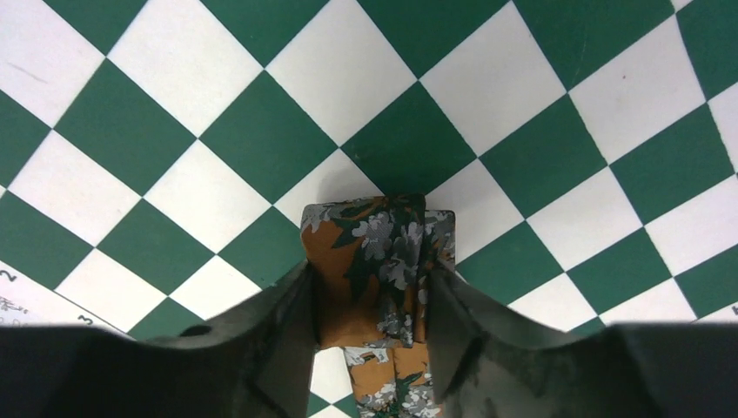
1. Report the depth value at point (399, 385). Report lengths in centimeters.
roughly 19.2 cm
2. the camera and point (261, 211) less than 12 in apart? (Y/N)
Y
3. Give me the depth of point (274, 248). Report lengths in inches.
roughly 6.4 in
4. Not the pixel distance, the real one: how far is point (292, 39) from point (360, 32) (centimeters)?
roughly 2.2 cm
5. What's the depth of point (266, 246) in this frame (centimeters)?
roughly 16.3 cm
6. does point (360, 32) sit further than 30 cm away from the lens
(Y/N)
N
